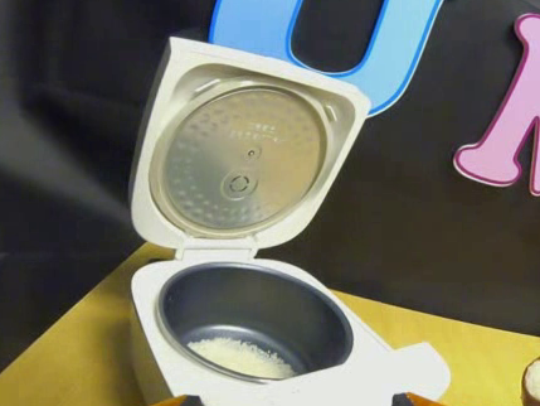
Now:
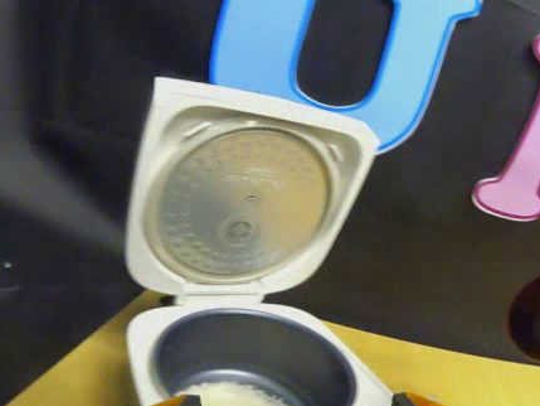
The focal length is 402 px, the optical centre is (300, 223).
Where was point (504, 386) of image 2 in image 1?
[481, 347]
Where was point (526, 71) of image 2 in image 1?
[507, 48]
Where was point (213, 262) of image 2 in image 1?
[212, 216]
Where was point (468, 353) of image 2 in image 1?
[447, 314]
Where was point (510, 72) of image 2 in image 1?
[492, 48]
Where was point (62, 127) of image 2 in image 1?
[55, 92]
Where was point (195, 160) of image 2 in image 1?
[202, 115]
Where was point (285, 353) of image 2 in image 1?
[279, 308]
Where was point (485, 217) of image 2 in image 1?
[464, 181]
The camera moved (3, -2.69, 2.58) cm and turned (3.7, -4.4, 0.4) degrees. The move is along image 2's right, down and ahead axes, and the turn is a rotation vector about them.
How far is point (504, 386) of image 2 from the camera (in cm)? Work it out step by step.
Match in image 1: (481, 347)
Lens distortion: too large to triangulate
Estimated depth ≈ 62.9 cm
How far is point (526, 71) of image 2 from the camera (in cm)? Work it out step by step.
Match in image 1: (507, 48)
Lens distortion: too large to triangulate
Estimated depth ≈ 43.2 cm
